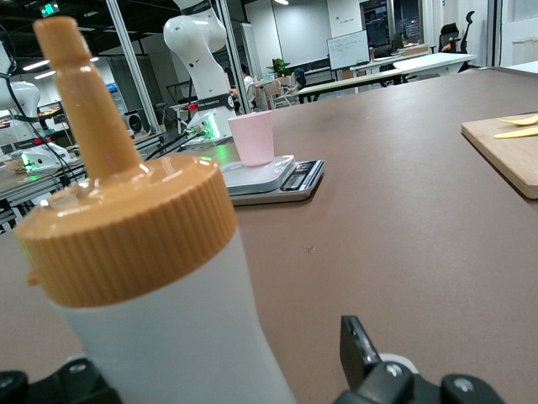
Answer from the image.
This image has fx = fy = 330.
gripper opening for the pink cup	65 mm.
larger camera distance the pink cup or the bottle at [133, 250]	The pink cup.
